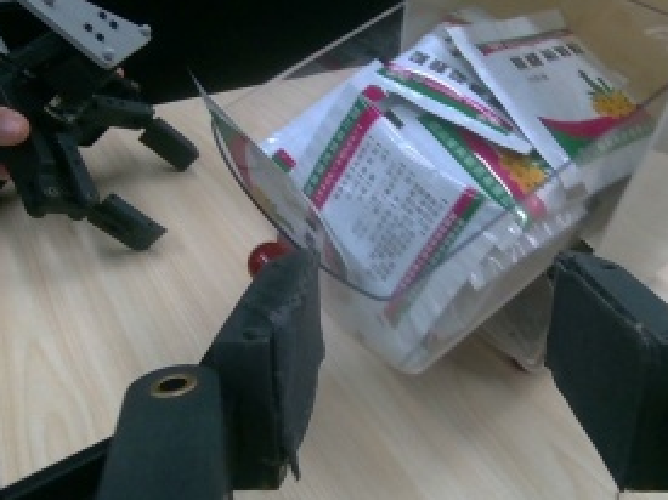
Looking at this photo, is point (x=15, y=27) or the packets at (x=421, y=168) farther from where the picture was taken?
Point (x=15, y=27) is further away.
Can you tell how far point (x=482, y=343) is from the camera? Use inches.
It's 12 in away.
